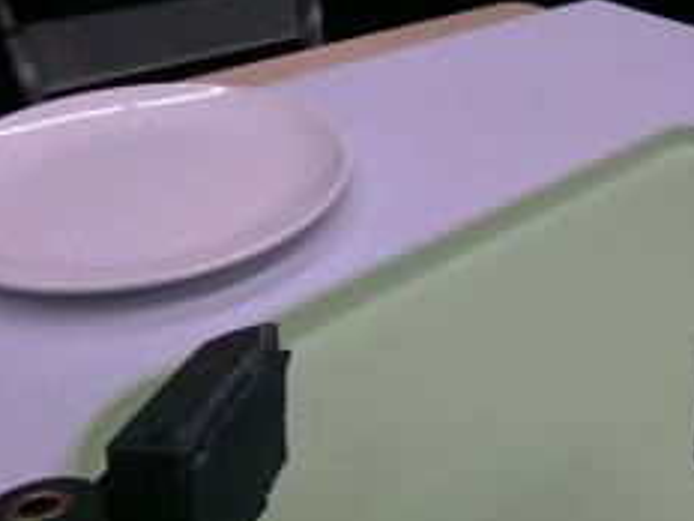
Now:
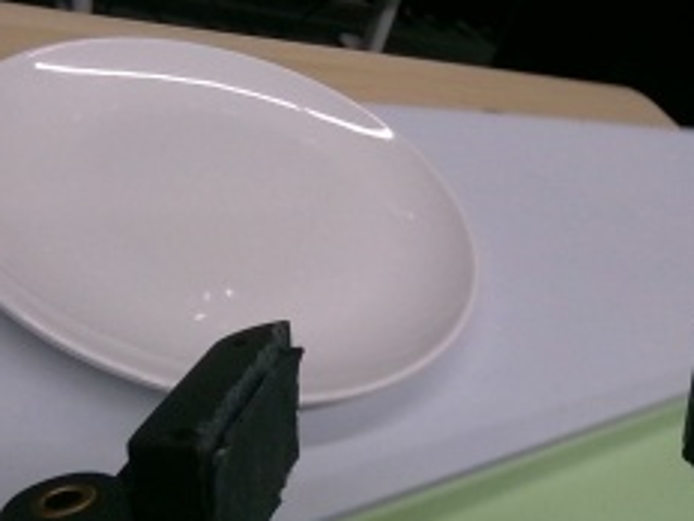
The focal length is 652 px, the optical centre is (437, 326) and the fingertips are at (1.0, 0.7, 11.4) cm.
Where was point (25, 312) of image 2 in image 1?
[24, 280]
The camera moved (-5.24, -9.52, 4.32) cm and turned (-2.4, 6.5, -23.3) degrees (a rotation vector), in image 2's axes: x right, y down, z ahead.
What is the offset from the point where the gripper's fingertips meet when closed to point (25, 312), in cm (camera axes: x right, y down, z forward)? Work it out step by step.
In image 1: (24, 280)
Lens distortion: small
Corrected for the turn = (24, 280) rotated by (2.4, -6.5, 23.3) degrees = (-26, 58)
Disparity in y = 58 - 312 = -254 px
Pixels from centre = 58 - 326 = -268 px
Depth = (focal length × move down - pixels from centre × move ahead) / disparity = (652 × (-9.52) - (-268) × 4.32) / (-254) = (-6207.04 - (-1157.76)) / (-254) = -5049.28 / (-254) = 19.9 cm
Right of the camera = (x - centre x) × depth / focal length = (25 - 437) × 19.9 / 652 = -12.6 cm
Down from the camera = (y - centre y) × depth / focal length = (312 - 326) × 19.9 / 652 = -0.4 cm
From the fingertips = (right, down, depth) - fingertips = (-12.6, -0.4, 19.9) - (1.0, 0.7, 11.4) = (-13.6, -1.1, 8.5) cm
If I closed now, would that point be between the fingertips? no
